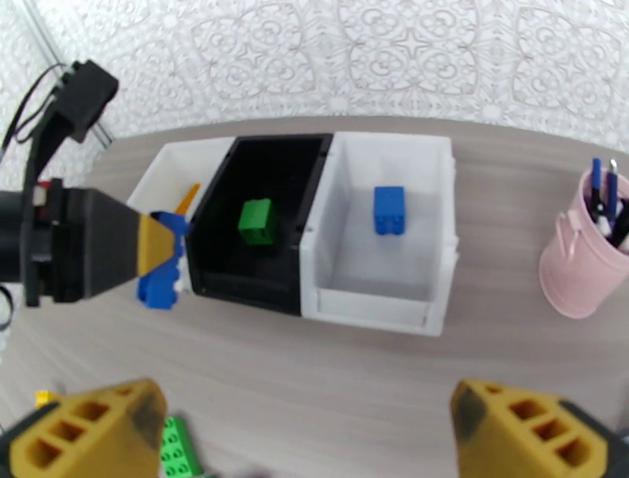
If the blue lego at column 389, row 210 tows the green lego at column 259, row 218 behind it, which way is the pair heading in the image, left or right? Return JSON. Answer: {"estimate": "right"}
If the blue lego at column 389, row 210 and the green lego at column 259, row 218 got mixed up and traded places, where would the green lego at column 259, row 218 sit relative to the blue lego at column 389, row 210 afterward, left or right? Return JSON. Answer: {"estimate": "right"}
